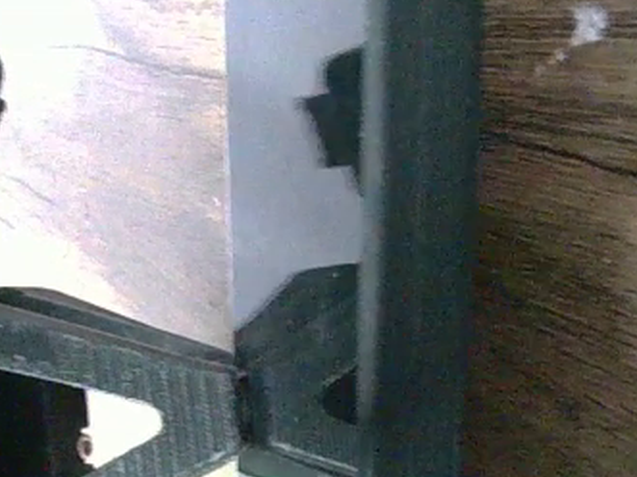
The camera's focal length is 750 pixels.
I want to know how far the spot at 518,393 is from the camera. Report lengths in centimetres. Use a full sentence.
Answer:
From the viewpoint of this photo, the spot at 518,393 is 11.1 cm away.
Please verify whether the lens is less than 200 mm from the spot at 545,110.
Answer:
yes
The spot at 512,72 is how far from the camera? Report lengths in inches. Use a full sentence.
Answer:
The spot at 512,72 sits 4.2 in from the camera.
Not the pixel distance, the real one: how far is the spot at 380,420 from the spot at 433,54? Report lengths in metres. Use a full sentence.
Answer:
The vector from the spot at 380,420 to the spot at 433,54 has a length of 0.040 m.
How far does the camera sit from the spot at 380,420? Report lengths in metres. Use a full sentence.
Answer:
From the viewpoint of this photo, the spot at 380,420 is 0.085 m away.
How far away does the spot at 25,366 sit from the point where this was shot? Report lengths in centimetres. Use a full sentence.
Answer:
The estimated depth of the spot at 25,366 from the camera is 13.5 cm.
